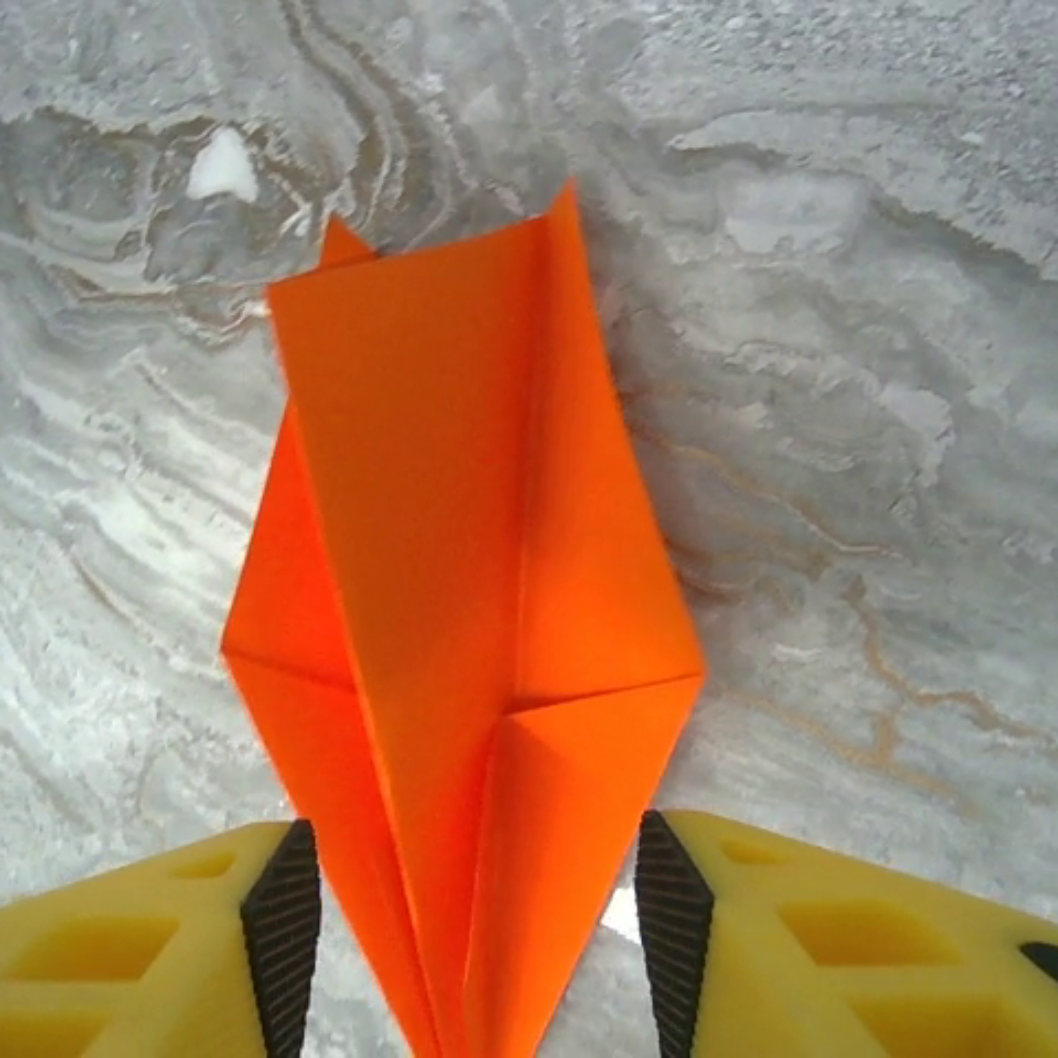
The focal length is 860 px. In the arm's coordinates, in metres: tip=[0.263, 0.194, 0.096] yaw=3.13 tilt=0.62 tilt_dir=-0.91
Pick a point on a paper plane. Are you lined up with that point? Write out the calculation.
Paper plane: at (466, 620)
Where the gripper would land if lowered vertically: (630, 732)
Gap right in the picture ≈ -0.028 m
Gap up in the picture ≈ 0.021 m
Picture right, in the arm's axes = (cos(yaw), sin(yaw)) = (cos(3.13), sin(3.13)) = (-1.000, 0.012)
Picture up, in the arm's axes = (-sin(yaw), cos(yaw)) = (-0.012, -1.000)
Move = gap right * picture right + gap up * picture up = -0.028 * (-1.000, 0.012) + 0.021 * (-0.012, -1.000) = (0.028, -0.021) m
Target = tip + move = (0.263, 0.194) + (0.028, -0.021) = (0.291, 0.173) m
Distance to move = sqrt(0.028^2 + (-0.021)^2) = 0.035 m
Lined up (within 0.02 m)? 0.035 >= 0.02, so no
